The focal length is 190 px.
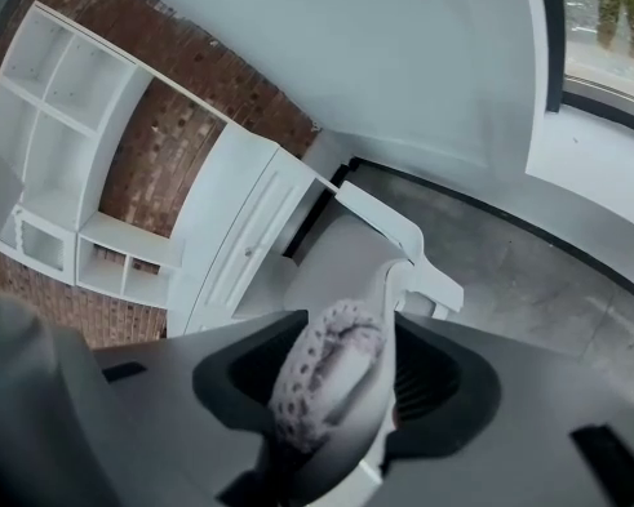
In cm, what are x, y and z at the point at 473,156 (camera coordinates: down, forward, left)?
(-26.7, 40.4, -44.3)

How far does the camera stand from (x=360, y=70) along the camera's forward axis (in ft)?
1.22

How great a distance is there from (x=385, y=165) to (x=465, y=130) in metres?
0.68

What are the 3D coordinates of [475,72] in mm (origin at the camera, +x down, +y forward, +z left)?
(-305, 177, -266)

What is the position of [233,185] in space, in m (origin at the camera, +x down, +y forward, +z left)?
(-0.209, 0.585, 0.272)

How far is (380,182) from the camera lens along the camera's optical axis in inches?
42.31

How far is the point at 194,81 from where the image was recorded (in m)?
0.66

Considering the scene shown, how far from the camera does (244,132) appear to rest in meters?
0.68

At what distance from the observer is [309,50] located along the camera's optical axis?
1.307ft

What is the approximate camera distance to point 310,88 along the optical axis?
63.8 cm

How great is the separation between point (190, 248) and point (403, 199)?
3.466ft

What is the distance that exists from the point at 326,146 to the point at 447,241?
3.058 ft

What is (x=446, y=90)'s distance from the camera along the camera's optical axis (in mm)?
266

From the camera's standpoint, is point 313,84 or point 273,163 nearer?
point 273,163

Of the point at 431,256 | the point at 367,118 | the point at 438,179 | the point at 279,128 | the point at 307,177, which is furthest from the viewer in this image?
the point at 279,128

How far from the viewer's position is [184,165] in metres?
0.88

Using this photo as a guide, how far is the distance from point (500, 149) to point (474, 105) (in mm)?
141

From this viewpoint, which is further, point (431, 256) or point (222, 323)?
point (431, 256)

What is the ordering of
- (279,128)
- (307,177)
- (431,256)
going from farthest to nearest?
1. (279,128)
2. (431,256)
3. (307,177)

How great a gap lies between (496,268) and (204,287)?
104.0cm

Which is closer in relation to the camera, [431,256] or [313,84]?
[313,84]

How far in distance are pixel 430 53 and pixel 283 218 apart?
54.9 cm

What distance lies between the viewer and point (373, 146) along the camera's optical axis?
2.740 ft
